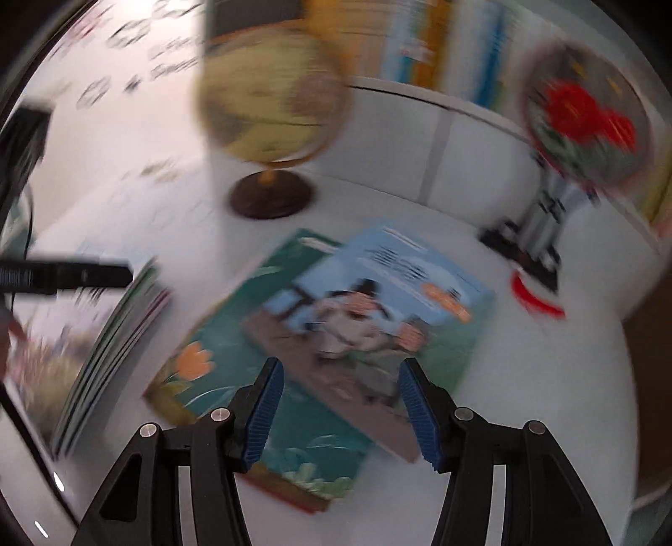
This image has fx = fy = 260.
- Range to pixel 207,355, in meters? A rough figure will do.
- Approx. 0.17m.
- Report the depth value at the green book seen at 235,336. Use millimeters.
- Approx. 187mm.
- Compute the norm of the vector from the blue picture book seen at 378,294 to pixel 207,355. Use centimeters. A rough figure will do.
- Approx. 15cm.
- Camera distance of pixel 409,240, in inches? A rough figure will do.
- Approx. 11in.
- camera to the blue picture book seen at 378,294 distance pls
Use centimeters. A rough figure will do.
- Approx. 22cm.
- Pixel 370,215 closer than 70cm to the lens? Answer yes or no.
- Yes.
